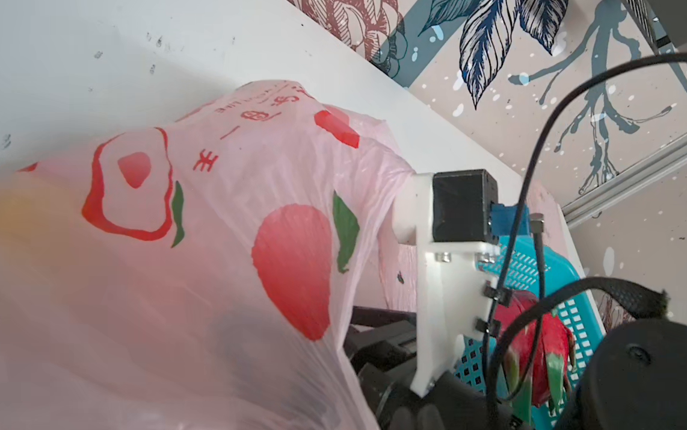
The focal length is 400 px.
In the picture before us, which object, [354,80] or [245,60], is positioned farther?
[354,80]

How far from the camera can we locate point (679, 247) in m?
0.73

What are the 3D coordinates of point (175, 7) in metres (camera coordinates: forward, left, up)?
(0.457, 0.172, 0.206)

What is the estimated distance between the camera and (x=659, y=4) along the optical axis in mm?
424

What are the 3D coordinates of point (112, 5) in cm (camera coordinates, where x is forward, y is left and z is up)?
(40.9, 20.8, 18.2)

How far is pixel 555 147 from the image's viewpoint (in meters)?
0.83

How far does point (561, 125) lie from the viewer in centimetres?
78.1

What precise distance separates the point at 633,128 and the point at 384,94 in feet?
1.85

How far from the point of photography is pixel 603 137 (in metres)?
0.80

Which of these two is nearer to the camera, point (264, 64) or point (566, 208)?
point (264, 64)

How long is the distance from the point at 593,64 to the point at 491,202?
2.221ft

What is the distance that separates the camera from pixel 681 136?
771mm

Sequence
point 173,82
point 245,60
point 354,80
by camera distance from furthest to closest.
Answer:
point 354,80, point 245,60, point 173,82

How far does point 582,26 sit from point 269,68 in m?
0.53

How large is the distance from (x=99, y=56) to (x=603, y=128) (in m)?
0.86

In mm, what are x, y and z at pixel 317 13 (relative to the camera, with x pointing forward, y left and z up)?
(631, 37, 292)

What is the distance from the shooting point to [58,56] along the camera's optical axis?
0.35 meters

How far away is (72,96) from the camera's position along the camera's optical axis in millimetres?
346

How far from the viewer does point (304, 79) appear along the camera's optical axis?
53.7 cm

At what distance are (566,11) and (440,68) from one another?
22.4cm

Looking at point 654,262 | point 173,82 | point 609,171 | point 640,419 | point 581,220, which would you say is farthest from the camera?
point 581,220

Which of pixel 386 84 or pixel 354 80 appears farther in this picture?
pixel 386 84

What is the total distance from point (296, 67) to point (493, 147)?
482mm
